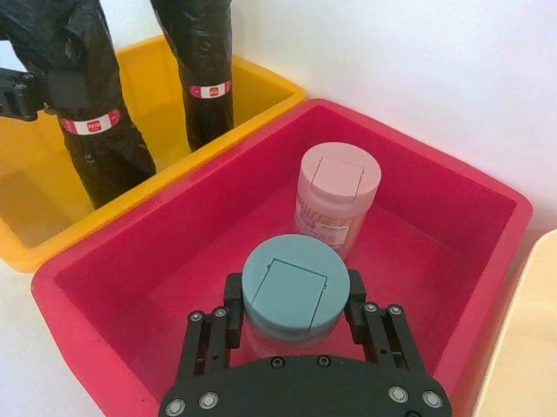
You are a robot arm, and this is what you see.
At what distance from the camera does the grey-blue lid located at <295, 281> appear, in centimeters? 15.1 centimeters
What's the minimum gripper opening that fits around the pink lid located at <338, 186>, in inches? 1.8 inches
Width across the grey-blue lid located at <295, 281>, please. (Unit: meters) 0.048 meters
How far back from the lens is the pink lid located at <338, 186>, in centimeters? 20.0 centimeters
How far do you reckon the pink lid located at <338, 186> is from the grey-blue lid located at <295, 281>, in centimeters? 7.2 centimeters
